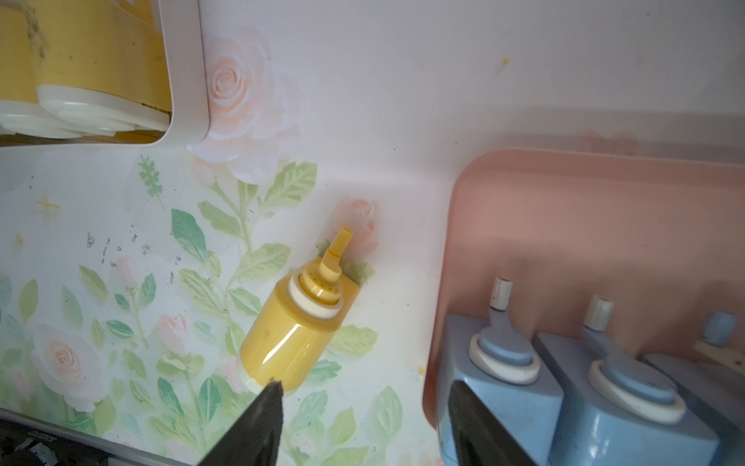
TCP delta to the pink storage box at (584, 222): Right: 0.148 m, up: 0.020 m, forward: 0.103 m
